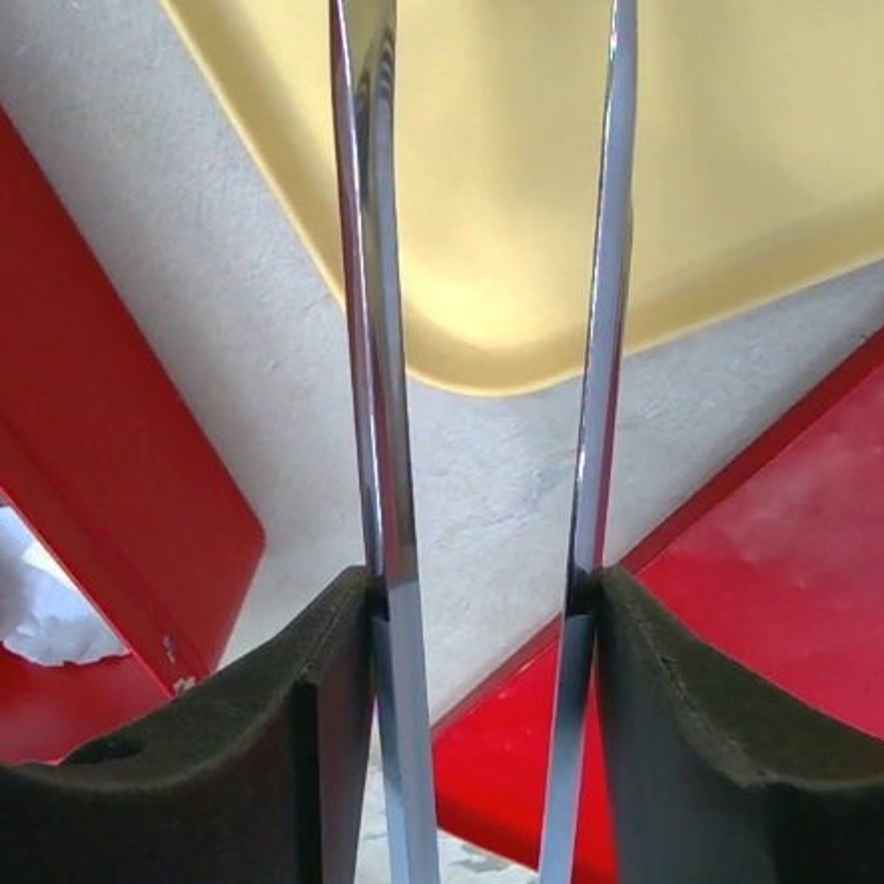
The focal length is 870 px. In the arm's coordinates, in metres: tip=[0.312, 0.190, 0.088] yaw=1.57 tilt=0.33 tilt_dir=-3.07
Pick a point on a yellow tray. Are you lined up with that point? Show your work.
Yellow tray: at (857, 120)
Where the gripper would land: (496, 388)
Error right in the image ~ 0.073 m
Error up in the image ~ 0.063 m
Image right, in the arm's axes = (cos(yaw), sin(yaw)) = (cos(1.57), sin(1.57)) = (0.001, 1.000)
Image up, in the arm's axes = (-sin(yaw), cos(yaw)) = (-1.000, 0.001)
Move = error right * image right + error up * image up = 0.073 * (0.001, 1.000) + 0.063 * (-1.000, 0.001) = (-0.063, 0.073) m
Target = tip + move = (0.312, 0.190) + (-0.063, 0.073) = (0.249, 0.263) m
Distance to move = sqrt((-0.063)**2 + 0.073**2) = 0.096 m
Lined up (within 0.02 m)? 0.096 >= 0.02, so no
